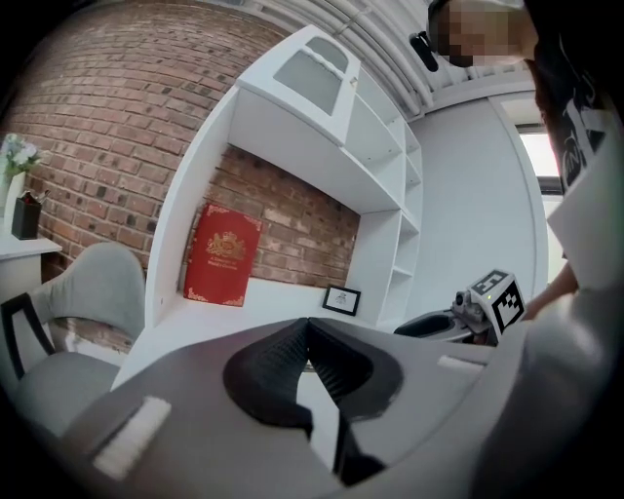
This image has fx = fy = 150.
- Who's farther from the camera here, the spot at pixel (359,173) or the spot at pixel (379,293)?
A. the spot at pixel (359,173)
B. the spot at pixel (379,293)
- B
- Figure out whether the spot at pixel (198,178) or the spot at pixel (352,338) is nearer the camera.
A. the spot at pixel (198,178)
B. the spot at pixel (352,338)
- B
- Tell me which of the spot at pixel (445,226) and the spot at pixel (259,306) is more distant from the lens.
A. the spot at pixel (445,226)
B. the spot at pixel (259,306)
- A
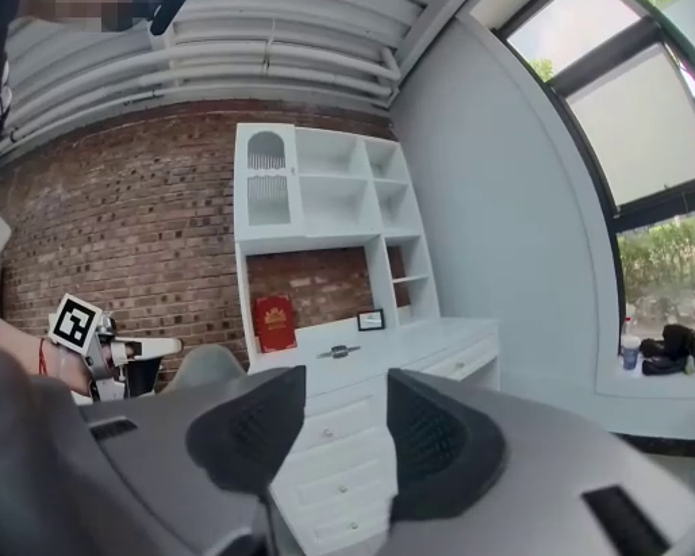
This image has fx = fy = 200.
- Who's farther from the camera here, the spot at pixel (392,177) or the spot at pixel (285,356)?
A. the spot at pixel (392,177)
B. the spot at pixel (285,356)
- A
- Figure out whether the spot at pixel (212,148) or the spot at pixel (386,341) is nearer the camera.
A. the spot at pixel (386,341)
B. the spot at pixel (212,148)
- A
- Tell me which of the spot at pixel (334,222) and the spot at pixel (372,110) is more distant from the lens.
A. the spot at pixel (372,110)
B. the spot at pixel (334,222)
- A
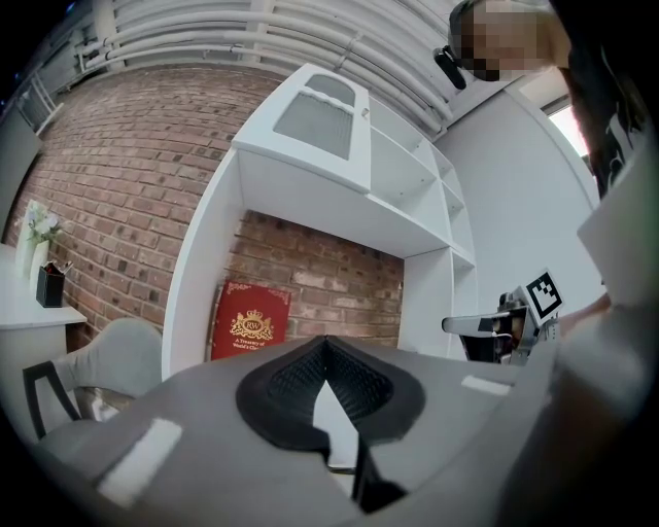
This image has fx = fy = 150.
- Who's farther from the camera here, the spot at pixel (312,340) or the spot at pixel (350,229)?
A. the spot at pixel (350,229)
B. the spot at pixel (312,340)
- A
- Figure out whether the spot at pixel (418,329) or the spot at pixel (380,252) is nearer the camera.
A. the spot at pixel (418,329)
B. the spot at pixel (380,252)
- A
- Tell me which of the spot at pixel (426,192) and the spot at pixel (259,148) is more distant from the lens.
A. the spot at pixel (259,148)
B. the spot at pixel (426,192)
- B
